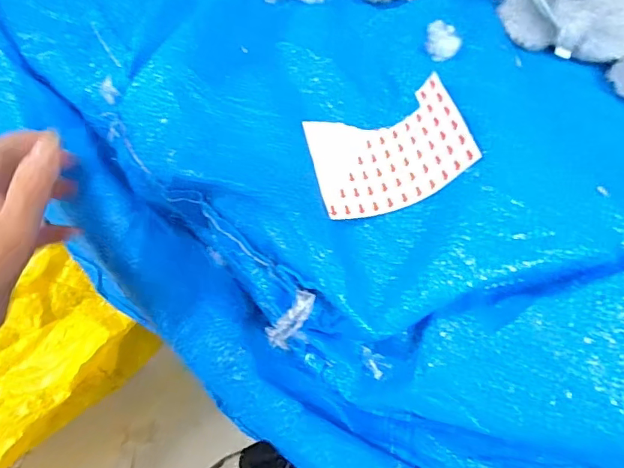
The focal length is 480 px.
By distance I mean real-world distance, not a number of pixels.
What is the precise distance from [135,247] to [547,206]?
254mm

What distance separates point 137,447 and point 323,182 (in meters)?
0.616

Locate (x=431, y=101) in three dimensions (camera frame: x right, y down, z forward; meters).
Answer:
(0.075, -0.083, 0.307)

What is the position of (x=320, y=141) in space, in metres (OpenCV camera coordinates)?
(0.005, -0.062, 0.321)

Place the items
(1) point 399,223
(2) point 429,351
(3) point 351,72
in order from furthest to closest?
(3) point 351,72
(1) point 399,223
(2) point 429,351

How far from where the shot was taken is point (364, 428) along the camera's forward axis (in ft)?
1.010

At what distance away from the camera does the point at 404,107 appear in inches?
12.79

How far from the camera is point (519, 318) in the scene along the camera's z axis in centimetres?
24.6

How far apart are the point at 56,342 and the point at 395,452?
48.8cm

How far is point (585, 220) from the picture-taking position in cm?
25.4

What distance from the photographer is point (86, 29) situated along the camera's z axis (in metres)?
0.369

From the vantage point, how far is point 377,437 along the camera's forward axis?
30.4 centimetres

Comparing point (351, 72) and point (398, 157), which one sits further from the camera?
point (351, 72)

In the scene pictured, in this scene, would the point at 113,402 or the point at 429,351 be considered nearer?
the point at 429,351

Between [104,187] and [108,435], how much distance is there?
54.9 centimetres

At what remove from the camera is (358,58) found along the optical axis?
360 mm

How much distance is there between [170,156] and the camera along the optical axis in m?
0.299

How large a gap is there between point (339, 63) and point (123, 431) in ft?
2.137

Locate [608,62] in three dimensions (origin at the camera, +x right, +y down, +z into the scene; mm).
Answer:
(208, -121, 354)

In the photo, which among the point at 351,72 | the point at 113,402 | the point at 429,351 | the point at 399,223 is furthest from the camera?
the point at 113,402

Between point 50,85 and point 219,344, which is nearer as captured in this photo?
point 219,344

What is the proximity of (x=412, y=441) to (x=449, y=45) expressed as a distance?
0.854 ft

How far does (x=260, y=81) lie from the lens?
0.340 m
